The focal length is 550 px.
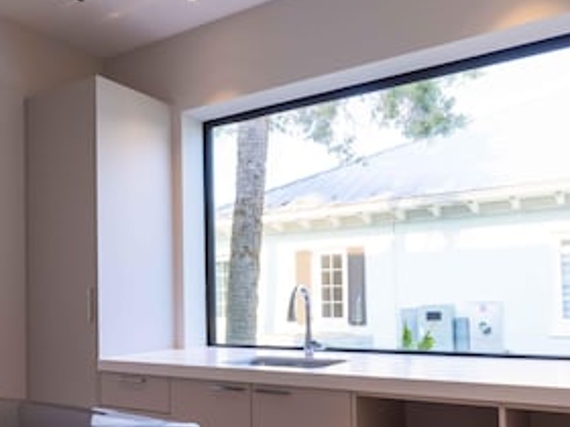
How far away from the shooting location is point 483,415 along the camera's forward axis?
7.39ft

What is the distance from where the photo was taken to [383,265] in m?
2.80

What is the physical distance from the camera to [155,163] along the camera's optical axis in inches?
121

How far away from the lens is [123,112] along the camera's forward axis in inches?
114

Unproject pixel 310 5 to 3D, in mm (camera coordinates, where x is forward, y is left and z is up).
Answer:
(2864, -103, 1002)

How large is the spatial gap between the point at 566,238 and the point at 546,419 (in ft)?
2.42

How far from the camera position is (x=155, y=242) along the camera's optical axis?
302cm

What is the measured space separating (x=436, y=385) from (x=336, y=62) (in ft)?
5.27

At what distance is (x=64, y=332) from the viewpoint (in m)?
2.67

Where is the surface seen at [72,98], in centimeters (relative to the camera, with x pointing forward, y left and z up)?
(281, 110, 58)

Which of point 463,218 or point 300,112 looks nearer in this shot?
point 463,218

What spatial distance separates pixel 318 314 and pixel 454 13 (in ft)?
5.03

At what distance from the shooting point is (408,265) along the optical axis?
273cm

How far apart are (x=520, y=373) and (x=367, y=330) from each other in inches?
37.2

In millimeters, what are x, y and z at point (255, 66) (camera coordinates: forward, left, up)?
(2979, 174, 752)

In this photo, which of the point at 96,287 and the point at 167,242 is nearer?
the point at 96,287

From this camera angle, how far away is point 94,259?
2635mm

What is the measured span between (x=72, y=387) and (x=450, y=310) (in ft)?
6.16

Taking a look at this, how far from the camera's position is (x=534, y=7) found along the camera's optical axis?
2.36m

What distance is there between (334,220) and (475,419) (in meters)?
1.20
